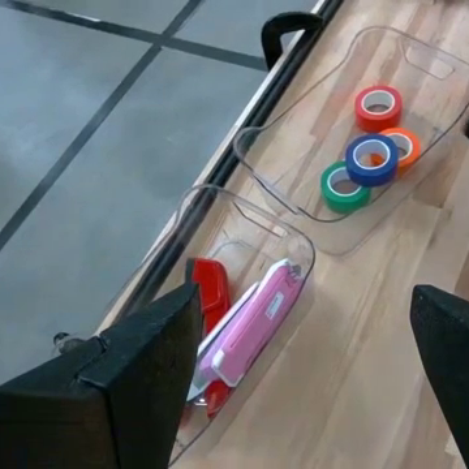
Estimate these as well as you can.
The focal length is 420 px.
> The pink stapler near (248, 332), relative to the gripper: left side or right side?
left
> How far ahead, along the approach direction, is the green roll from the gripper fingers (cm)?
39.6 cm
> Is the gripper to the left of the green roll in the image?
yes
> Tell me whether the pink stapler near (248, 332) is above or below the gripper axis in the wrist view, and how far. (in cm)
15.8 cm down
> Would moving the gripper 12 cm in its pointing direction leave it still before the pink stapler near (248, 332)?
yes
